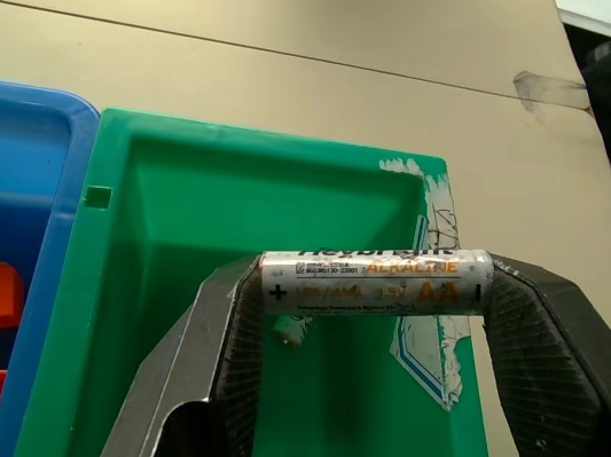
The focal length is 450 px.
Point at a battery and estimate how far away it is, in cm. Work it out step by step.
Pixel: (377, 283)
Endpoints: (376, 251), (376, 313)
Size in pixels = 313 − 251 = 62 px
Actual size ≈ 1.3 cm
Depth = focal length × actual size / size in pixels = 450 × 1.3 / 62 = 9.4 cm
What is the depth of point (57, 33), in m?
0.248
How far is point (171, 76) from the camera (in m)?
0.256
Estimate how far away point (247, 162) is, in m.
0.149
